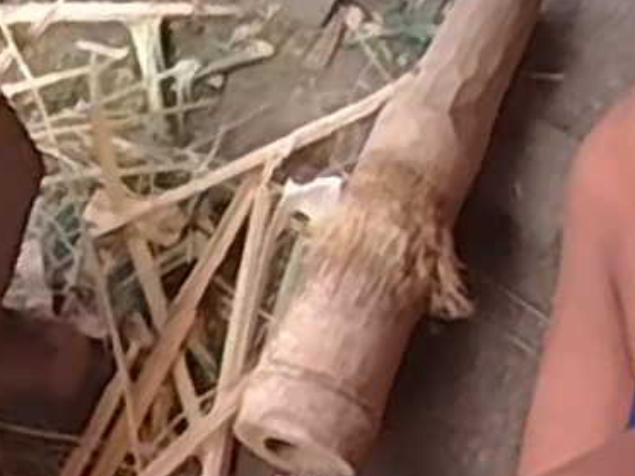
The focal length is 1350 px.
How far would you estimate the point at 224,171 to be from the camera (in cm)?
95.3

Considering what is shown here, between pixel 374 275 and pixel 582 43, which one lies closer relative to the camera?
pixel 374 275

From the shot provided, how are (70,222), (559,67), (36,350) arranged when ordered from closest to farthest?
(36,350), (70,222), (559,67)

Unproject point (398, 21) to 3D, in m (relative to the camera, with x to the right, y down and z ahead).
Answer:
(0.065, -0.172, 1.082)

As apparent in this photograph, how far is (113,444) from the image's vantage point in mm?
848

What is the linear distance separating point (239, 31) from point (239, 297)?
250 millimetres

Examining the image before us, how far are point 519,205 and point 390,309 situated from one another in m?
0.178

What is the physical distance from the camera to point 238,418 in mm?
832

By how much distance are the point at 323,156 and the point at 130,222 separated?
15.2cm

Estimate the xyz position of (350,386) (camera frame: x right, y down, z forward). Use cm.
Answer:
(2.0, 9.1, 82.2)

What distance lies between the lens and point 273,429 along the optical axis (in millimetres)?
809

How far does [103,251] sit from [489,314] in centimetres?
26.9

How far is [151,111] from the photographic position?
99.1 centimetres

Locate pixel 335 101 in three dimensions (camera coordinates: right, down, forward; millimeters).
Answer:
(13, -100, 1002)

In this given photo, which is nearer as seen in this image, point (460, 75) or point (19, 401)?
point (19, 401)

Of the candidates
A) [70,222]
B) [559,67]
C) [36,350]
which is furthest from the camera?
[559,67]

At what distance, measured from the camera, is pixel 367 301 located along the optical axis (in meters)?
0.844

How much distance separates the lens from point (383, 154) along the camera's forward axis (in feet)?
2.997

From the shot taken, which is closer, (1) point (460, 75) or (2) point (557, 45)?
(1) point (460, 75)

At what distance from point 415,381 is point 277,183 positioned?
0.563ft

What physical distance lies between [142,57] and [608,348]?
21.85 inches

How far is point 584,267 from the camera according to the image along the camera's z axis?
1.909 ft

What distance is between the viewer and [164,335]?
89.1 centimetres
